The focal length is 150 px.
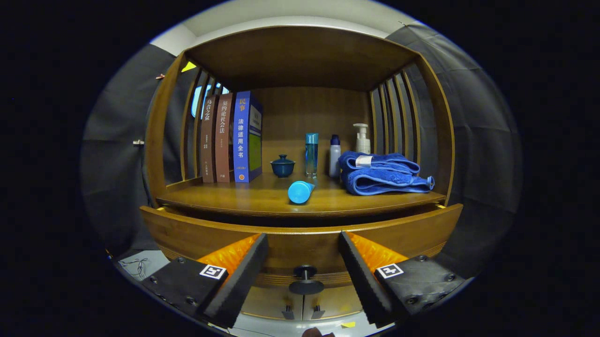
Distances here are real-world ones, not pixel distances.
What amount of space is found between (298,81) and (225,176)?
424 millimetres

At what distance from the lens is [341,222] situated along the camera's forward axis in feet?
0.626

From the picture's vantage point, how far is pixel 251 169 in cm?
39.7

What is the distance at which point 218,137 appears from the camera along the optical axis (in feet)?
1.091

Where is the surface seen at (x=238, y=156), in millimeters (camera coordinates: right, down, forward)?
(-160, -52, 352)

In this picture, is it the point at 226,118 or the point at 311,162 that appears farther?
the point at 311,162

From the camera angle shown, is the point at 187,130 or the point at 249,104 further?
the point at 249,104

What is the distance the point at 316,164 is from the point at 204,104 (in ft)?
1.239

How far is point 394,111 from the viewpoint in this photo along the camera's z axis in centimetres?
35.5

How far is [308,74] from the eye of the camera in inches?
15.02

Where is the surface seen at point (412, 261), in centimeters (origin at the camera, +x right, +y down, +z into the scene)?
(6.7, 6.1, 6.0)

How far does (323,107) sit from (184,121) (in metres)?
0.442

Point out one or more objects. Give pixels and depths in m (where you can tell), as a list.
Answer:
- light-blue tube [301,191]: 0.219 m
- white pump bottle [362,138]: 0.433 m
- countertop [262,199]: 0.239 m
- clear light-blue bottle [311,154]
- blue book [246,135]: 0.345 m
- cabinet [300,56]

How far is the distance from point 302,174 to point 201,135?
320mm

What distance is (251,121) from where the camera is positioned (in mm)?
363

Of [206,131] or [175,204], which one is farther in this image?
[206,131]

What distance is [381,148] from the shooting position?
481 millimetres

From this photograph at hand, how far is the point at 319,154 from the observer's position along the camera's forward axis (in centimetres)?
51.7
